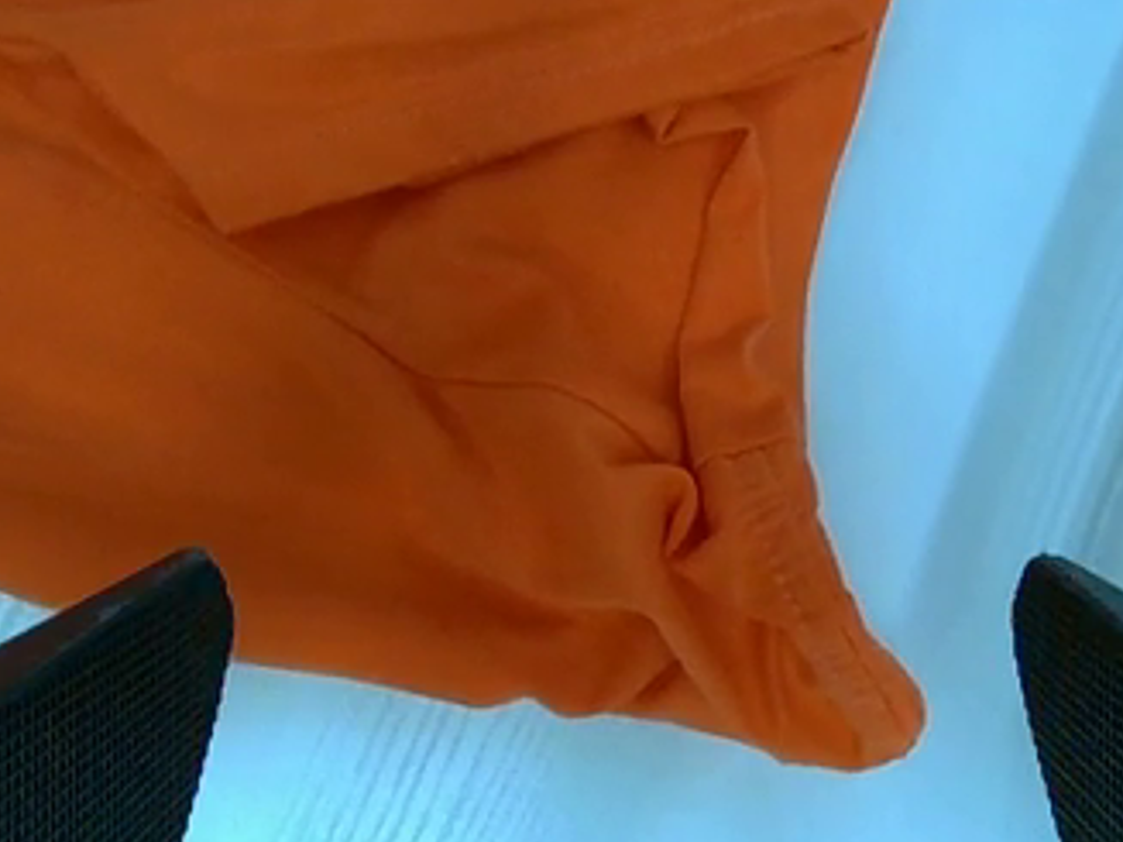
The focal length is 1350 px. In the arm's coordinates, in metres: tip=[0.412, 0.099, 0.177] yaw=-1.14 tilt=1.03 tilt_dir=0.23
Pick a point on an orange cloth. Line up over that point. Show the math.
Orange cloth: pixel (70, 173)
Going straight down, the gripper lands at: (405, 589)
Offset right in the picture ~ -0.071 m
Offset up in the picture ~ 0.083 m
Picture right, in the arm's axes = (cos(yaw), sin(yaw)) = (cos(-1.14), sin(-1.14)) = (0.418, -0.909)
Picture up, in the arm's axes = (-sin(yaw), cos(yaw)) = (0.909, 0.418)
Move = offset right * picture right + offset up * picture up = -0.071 * (0.418, -0.909) + 0.083 * (0.909, 0.418) = (0.046, 0.099) m
Goal = tip + move = (0.412, 0.099) + (0.046, 0.099) = (0.458, 0.198) m
Distance to move = sqrt(0.046**2 + 0.099**2) = 0.109 m
Lined up before moving (within 0.02 m)? 0.109 >= 0.02, so no
